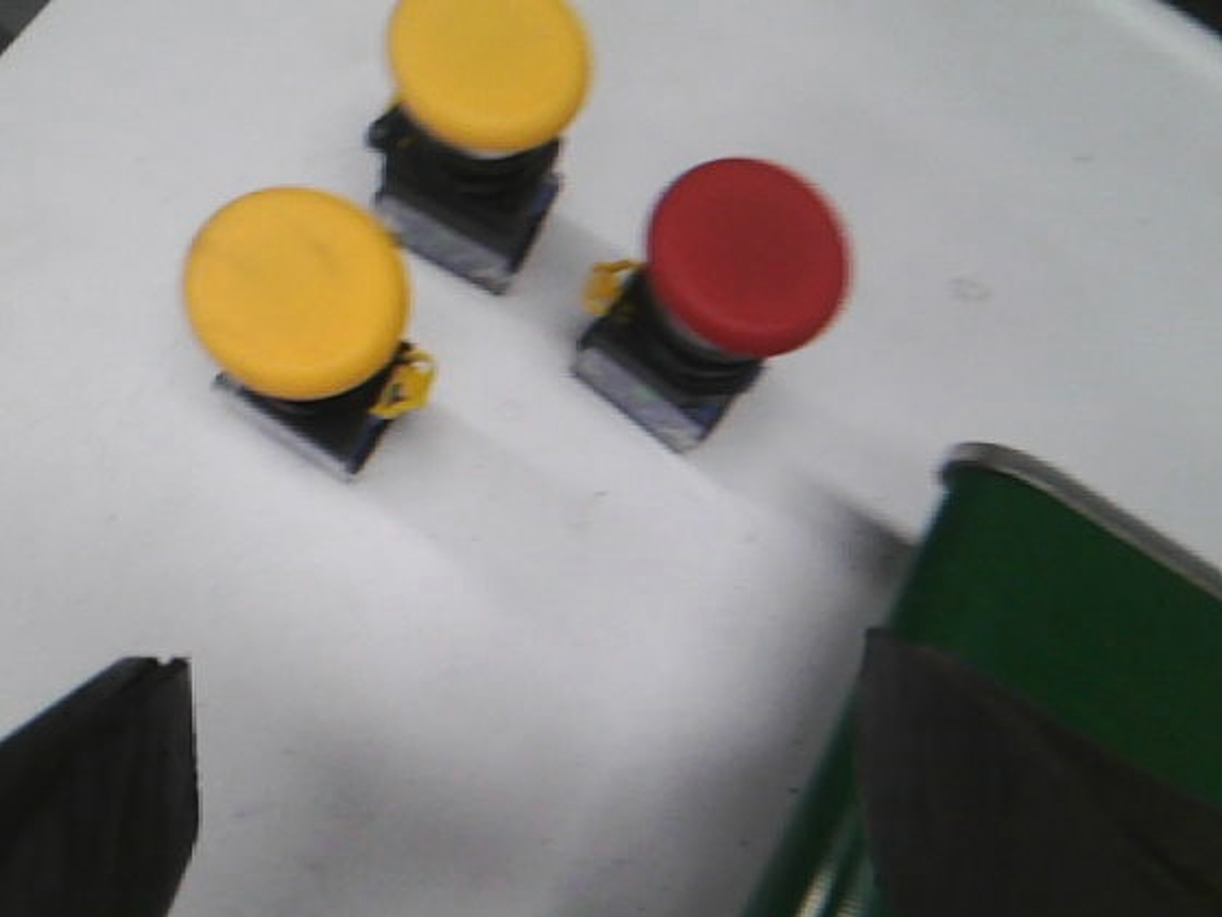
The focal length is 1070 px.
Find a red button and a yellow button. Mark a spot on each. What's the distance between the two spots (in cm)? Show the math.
Red button: pixel (749, 260), depth ≈ 19.5 cm
Yellow button: pixel (293, 274), depth ≈ 18.4 cm
Offset in the image plane ≈ 8.1 cm
Depth offset = 19.5 − 18.4 = 1.1 cm
Straight-line distance = √(offset in the image plane² + depth offset²) = √(8.1² + 1.1²) = 8.2 cm
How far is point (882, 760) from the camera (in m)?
0.111
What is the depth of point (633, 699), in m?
0.248
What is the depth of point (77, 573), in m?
0.239
